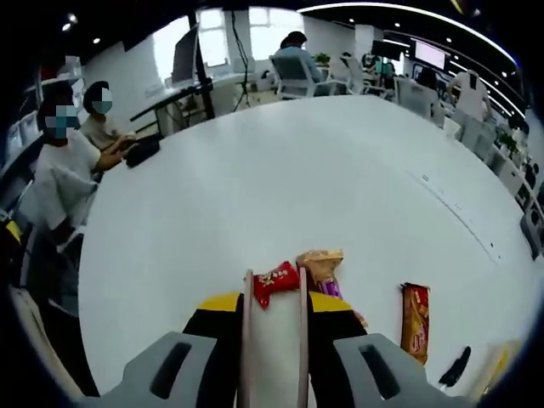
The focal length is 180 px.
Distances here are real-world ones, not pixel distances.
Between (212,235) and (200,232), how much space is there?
16 mm

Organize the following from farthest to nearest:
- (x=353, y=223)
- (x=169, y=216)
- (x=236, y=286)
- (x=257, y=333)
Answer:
(x=353, y=223) > (x=169, y=216) > (x=236, y=286) > (x=257, y=333)

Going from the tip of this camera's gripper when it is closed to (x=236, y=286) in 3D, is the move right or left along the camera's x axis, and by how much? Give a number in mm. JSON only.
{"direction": "left", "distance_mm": 48}

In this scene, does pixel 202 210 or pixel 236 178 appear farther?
pixel 236 178

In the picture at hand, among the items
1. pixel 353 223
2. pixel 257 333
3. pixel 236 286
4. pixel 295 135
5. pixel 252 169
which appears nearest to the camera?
pixel 257 333

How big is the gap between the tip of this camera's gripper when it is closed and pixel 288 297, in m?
0.047

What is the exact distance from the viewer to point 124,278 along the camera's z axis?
14.2 cm

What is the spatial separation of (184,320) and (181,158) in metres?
0.223

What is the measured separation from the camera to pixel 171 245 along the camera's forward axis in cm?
17.5

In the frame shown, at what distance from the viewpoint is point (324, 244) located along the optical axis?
0.202 metres

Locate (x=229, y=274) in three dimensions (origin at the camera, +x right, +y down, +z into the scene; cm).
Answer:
(-4.5, 6.4, 16.9)

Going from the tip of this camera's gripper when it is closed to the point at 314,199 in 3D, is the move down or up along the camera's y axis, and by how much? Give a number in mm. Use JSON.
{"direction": "up", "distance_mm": 71}

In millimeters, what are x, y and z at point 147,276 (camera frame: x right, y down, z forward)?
(-136, 71, 151)

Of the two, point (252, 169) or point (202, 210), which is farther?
point (252, 169)

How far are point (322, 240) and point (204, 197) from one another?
0.152m

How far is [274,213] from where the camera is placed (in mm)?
214

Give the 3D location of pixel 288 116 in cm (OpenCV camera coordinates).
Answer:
(3.1, -19.9, 34.5)

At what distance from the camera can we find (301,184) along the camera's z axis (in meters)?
0.245

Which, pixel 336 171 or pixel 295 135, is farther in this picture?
pixel 295 135

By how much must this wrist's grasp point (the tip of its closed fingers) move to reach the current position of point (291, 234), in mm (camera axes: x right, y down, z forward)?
(9, -29, 75)

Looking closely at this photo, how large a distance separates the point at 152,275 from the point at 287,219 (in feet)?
0.551

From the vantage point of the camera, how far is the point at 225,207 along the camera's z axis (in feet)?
0.688

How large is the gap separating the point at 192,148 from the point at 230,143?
0.209ft

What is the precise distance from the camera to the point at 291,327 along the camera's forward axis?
148 millimetres

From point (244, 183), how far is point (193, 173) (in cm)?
7.5

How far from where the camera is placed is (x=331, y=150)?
0.301 metres

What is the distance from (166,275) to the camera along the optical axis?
156 mm
